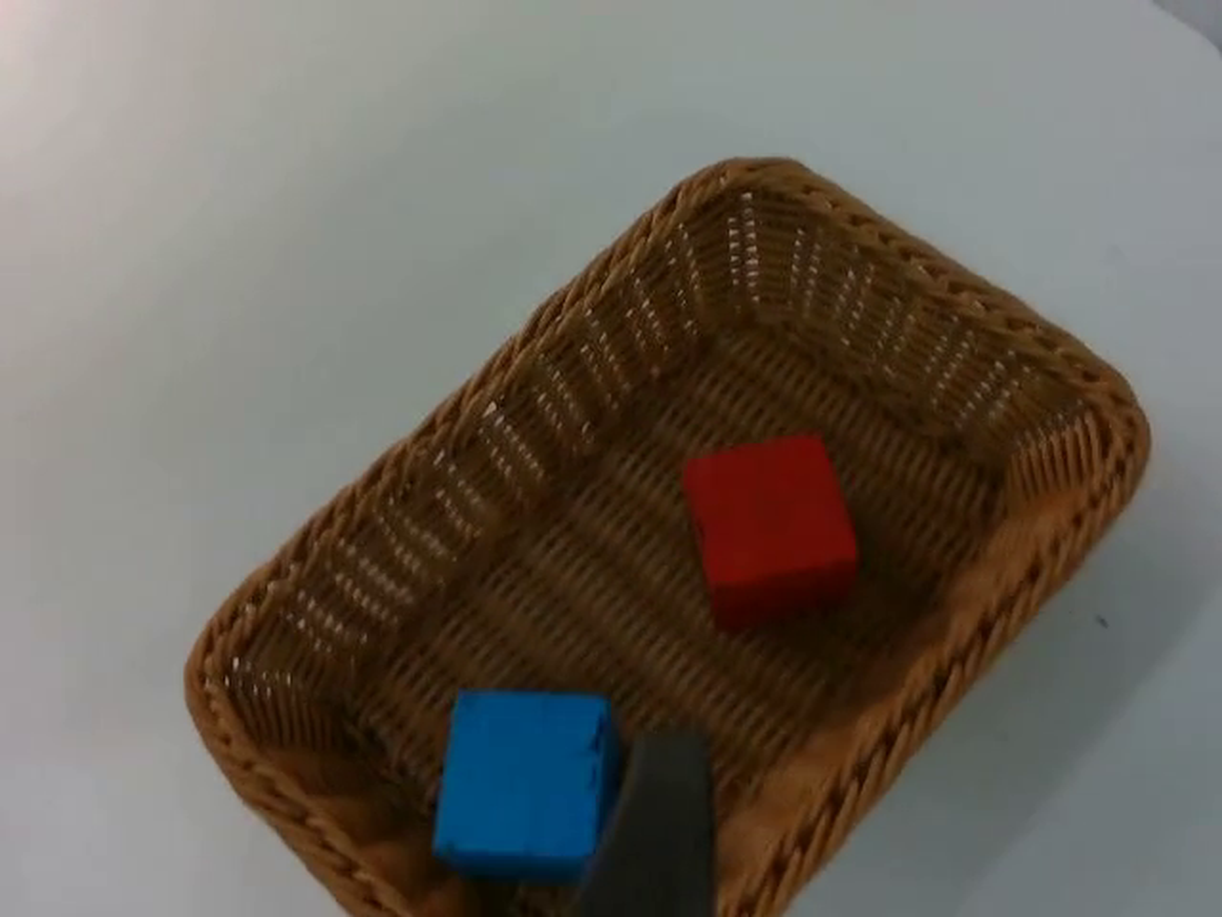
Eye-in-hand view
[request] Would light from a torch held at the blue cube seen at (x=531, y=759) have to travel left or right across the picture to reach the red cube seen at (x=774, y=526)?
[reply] Right.
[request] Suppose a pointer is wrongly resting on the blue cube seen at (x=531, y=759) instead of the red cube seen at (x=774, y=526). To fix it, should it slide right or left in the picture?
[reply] Right.
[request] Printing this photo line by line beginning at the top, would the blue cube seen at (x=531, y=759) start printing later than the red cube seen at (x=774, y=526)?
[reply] Yes.
